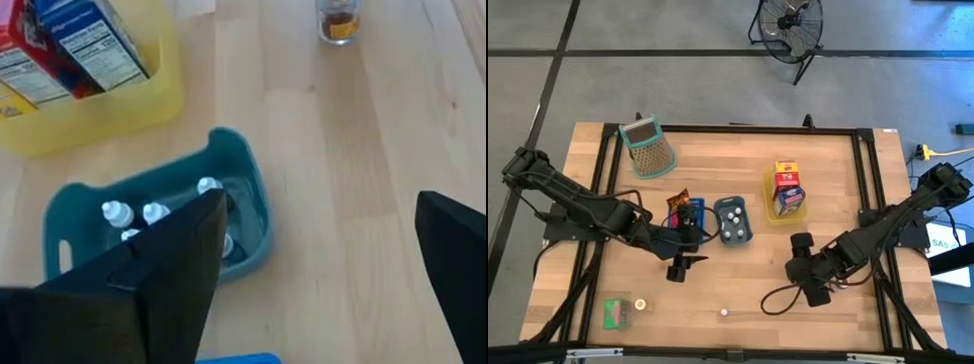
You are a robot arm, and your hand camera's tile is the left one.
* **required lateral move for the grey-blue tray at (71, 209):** Left.
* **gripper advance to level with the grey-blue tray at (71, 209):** 17.5 centimetres.
